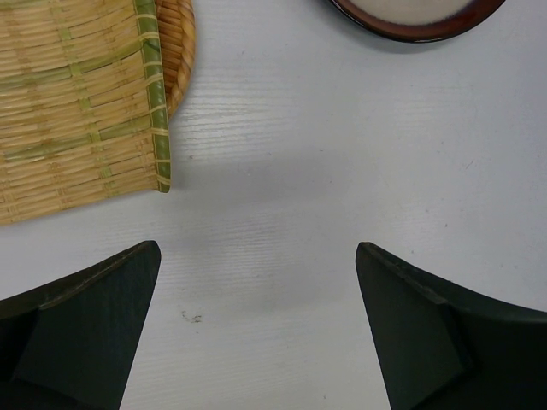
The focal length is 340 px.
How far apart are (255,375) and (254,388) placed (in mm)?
13

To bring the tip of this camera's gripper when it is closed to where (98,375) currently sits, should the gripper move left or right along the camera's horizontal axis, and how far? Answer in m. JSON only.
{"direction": "left", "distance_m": 0.045}

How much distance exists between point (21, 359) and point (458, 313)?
9.2cm

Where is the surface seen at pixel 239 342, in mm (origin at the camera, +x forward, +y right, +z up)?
(279, -25, -110)

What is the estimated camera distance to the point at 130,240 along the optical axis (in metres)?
0.249

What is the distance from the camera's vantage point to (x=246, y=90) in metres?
0.247

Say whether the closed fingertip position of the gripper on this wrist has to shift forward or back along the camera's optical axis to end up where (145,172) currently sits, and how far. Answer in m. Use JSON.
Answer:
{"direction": "forward", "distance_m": 0.051}

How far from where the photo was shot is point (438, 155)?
284 millimetres

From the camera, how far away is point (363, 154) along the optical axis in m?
0.271

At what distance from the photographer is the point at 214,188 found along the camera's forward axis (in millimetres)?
254

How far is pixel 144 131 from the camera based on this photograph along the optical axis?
0.197m

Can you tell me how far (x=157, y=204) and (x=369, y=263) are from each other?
0.563 ft

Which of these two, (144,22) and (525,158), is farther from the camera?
(525,158)

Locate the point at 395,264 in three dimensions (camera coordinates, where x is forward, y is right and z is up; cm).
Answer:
(11.1, 4.2, -1.8)

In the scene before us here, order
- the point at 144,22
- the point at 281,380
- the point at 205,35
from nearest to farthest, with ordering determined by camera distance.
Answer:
the point at 144,22 < the point at 205,35 < the point at 281,380

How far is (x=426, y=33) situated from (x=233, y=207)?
0.195 m

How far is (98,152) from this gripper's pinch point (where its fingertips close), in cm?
11.9

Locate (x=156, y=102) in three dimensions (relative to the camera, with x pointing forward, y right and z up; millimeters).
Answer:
(194, -66, 63)

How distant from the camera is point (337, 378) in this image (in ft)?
0.991

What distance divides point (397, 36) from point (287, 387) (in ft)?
0.983

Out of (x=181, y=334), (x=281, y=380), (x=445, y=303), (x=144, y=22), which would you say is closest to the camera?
(x=445, y=303)

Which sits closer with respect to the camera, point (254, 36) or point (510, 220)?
point (254, 36)

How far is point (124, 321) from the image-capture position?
0.377 feet

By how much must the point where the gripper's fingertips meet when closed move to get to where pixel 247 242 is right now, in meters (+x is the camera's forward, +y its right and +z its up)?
(0.116, -0.013, -0.008)

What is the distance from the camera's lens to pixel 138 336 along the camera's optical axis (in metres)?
0.128

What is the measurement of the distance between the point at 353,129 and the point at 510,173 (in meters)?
0.159
